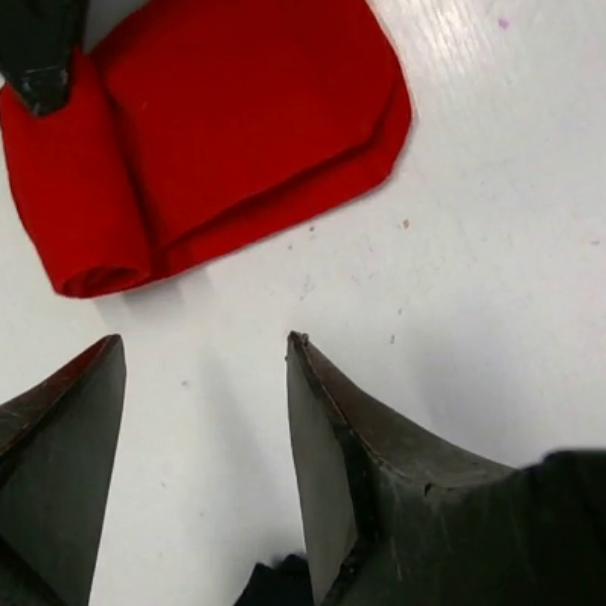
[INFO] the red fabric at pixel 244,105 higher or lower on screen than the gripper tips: Higher
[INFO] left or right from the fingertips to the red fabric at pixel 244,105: Right
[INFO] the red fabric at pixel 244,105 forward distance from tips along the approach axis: 9.2 cm
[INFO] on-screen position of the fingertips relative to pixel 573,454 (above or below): Above
